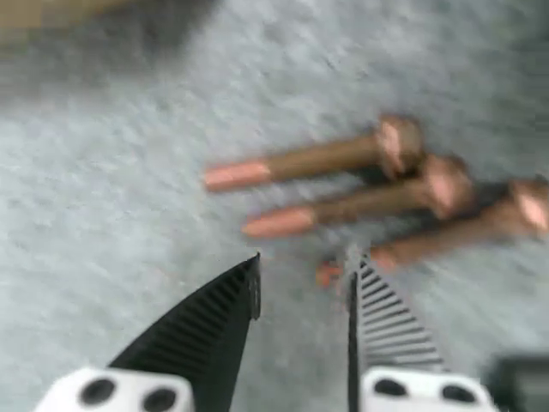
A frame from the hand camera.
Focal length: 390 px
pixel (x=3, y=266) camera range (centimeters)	25.4
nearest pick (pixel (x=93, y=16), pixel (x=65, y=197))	pixel (x=93, y=16)
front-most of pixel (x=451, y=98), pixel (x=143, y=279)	pixel (x=451, y=98)
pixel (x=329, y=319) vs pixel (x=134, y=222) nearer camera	pixel (x=329, y=319)
